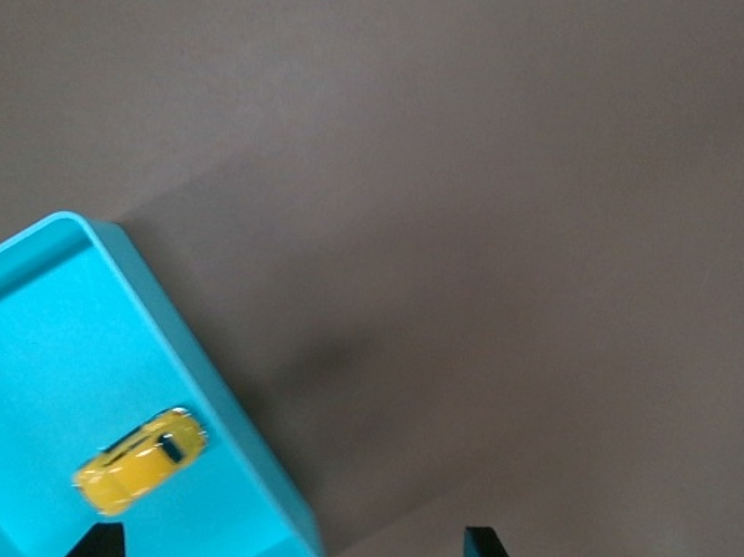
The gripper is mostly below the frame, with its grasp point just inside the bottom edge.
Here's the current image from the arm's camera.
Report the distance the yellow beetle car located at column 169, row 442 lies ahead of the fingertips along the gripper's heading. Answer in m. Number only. 0.250
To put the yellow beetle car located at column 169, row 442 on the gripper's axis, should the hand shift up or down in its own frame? down
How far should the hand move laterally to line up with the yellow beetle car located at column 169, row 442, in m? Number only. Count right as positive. -0.109
